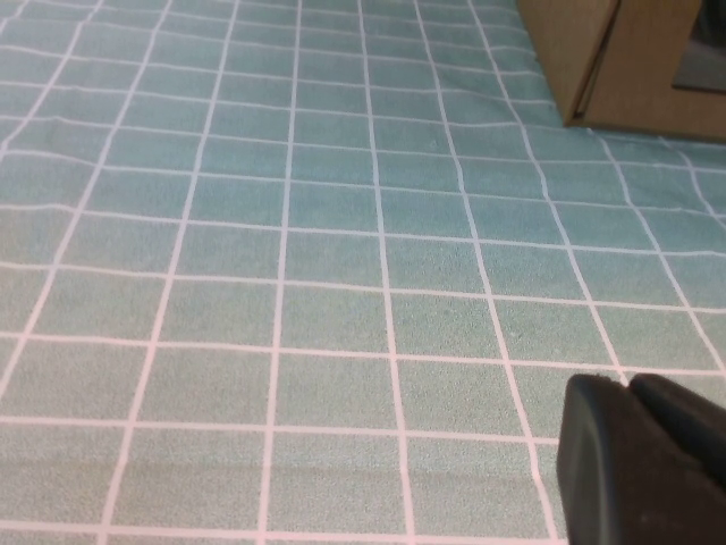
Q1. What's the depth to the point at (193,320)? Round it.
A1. about 11 inches

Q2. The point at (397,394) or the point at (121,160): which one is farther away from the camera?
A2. the point at (121,160)

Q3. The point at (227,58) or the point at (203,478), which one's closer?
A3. the point at (203,478)

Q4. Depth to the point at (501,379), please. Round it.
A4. about 10 inches

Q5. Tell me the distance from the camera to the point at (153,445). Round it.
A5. about 9 inches

